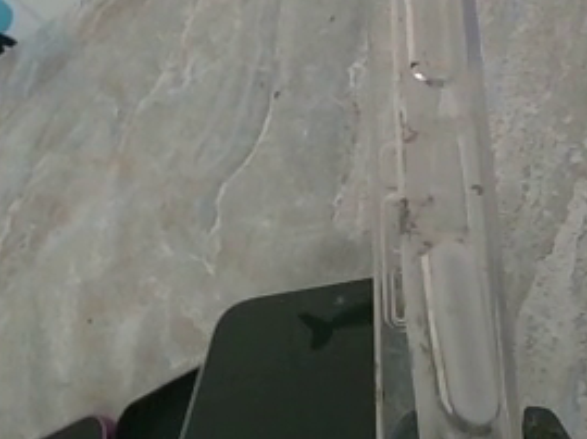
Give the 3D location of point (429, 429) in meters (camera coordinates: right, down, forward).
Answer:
(0.013, 0.020, 0.084)

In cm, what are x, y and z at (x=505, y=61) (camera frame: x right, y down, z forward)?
(8.5, -6.3, 33.1)

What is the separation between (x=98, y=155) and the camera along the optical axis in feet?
1.57

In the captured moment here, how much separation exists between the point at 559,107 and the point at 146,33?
0.28 metres

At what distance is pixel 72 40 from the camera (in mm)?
553

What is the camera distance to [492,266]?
0.09m

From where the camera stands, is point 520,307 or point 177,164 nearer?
point 520,307

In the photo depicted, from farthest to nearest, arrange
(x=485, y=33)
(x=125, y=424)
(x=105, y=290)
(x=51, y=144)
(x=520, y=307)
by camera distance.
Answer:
(x=51, y=144)
(x=105, y=290)
(x=125, y=424)
(x=485, y=33)
(x=520, y=307)

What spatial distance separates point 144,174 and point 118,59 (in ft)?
0.32

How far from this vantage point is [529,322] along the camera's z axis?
280mm

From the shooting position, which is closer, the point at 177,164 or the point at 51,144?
the point at 177,164

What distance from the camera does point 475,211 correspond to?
3.60 inches

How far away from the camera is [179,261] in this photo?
0.40 metres

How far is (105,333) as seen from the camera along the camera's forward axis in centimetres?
41.3

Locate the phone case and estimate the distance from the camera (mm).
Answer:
(431,120), 97 mm

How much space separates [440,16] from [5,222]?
1.443ft

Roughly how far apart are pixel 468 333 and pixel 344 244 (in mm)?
258

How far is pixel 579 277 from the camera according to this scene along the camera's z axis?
27.4cm
